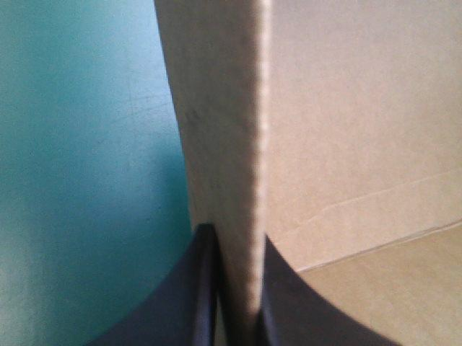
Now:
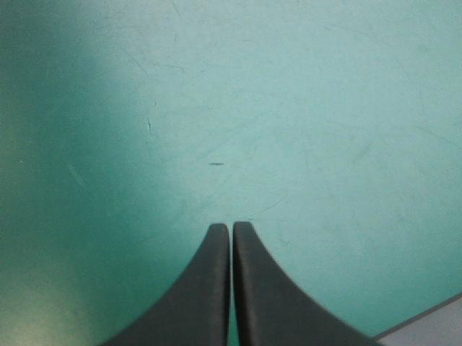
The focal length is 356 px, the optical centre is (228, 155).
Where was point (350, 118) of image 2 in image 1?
out of view
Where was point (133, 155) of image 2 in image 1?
out of view
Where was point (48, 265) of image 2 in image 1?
out of view
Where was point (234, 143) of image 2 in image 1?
out of view
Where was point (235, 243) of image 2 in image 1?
on the gripper
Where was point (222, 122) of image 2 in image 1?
out of view
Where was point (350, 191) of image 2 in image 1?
out of view
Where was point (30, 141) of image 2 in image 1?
out of view
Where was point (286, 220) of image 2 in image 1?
out of view
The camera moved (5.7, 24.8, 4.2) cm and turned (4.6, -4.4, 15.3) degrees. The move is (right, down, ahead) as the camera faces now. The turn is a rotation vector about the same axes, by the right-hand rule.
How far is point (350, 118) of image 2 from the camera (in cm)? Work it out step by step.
In image 1: out of view, so can't triangulate
Estimated depth ~ 26.9 cm
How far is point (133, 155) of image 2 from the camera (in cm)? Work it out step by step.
In image 1: out of view, so can't triangulate
Estimated depth ~ 24.4 cm
